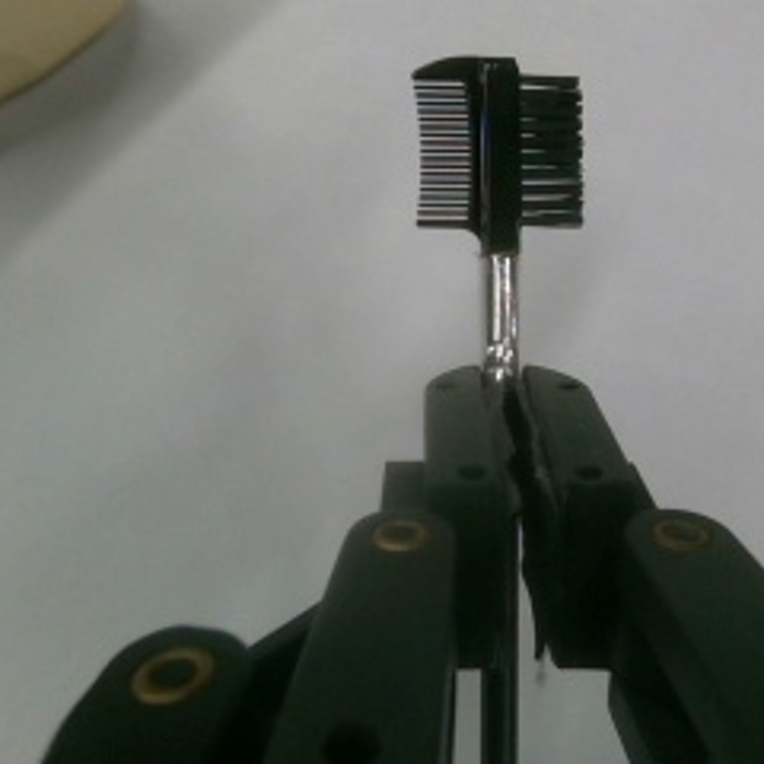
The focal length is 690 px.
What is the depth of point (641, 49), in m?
0.195
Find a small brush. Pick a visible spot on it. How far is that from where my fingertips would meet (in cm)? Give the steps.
Where the fingertips would meet: at (496, 427), depth ≈ 11.4 cm
Small brush: at (498, 116), depth ≈ 10.3 cm
Forward = object depth − fingertip depth = 10.3 − 11.4 = -1.1 cm
Right of the fingertips ≈ 0.0 cm
Down from the fingertips ≈ -4.7 cm
Straight-line distance = √(forward² + right² + down²) = √((-1.1)² + 0.0² + (-4.7)²) = 4.8 cm
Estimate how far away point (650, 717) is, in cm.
6.9
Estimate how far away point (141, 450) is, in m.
0.147
